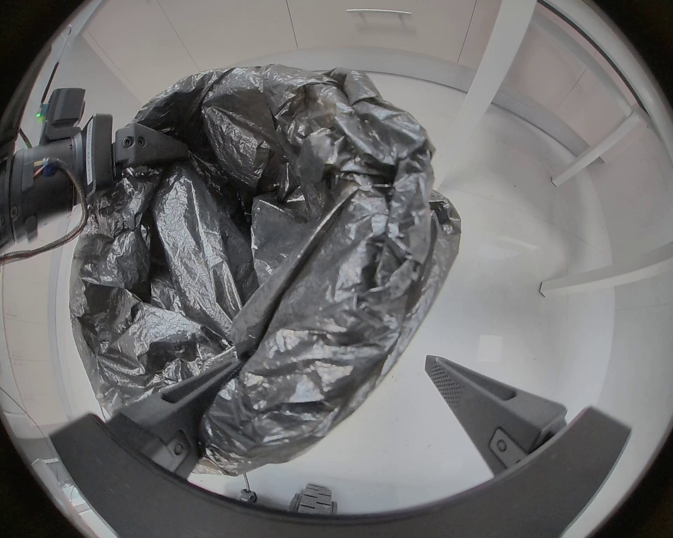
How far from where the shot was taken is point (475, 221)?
0.955ft

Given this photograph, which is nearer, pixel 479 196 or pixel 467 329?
pixel 467 329

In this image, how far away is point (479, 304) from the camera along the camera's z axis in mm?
265

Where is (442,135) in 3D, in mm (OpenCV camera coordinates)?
(253, -320, 331)

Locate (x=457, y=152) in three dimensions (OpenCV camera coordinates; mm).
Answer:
(277, -269, 320)

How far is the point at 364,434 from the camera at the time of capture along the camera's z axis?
9.49 inches

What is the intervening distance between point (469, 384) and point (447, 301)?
25.7 cm

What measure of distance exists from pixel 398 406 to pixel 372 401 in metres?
0.045

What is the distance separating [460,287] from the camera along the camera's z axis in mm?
274

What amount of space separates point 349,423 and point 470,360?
0.233 meters

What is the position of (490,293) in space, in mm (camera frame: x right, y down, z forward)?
(279, 42, 266)

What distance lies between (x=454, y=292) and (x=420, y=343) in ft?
0.341

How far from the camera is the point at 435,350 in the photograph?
0.850ft

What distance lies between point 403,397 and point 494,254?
0.305 metres

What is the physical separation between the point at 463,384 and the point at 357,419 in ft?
0.907

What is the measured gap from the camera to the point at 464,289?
27.3cm

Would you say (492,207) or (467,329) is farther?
(492,207)

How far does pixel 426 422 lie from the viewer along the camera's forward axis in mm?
236

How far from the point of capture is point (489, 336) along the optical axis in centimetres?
25.3

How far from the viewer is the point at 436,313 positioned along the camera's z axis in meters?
0.271
